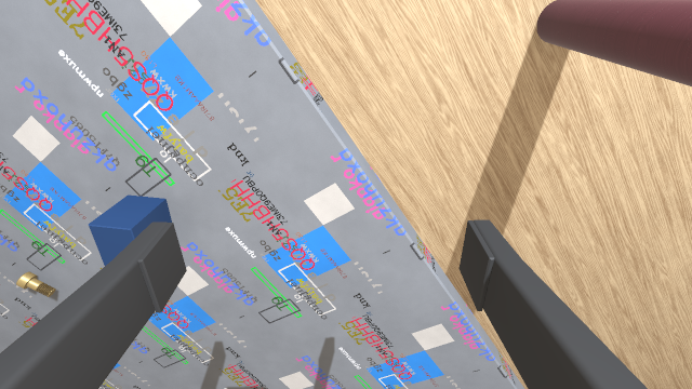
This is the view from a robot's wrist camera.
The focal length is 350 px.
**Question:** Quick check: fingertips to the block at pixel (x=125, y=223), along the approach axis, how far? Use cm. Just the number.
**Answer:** 15.6

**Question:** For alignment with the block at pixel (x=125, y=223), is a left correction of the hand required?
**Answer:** Yes

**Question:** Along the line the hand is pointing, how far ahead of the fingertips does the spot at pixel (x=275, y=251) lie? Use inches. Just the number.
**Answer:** 7.4

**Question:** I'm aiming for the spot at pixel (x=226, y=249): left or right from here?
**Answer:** left

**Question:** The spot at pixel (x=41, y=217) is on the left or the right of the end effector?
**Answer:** left

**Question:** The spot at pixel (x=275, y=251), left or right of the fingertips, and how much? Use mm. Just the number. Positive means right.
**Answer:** -65

